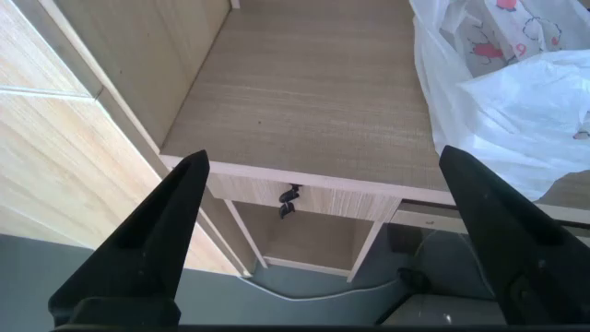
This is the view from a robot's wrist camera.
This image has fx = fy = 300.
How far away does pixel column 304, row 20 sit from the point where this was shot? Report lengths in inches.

17.5 inches

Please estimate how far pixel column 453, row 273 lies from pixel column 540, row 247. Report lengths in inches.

33.9 inches

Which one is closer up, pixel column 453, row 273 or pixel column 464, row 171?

pixel column 464, row 171

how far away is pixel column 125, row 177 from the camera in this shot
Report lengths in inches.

14.0 inches

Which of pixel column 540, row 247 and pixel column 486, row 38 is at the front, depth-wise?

pixel column 540, row 247

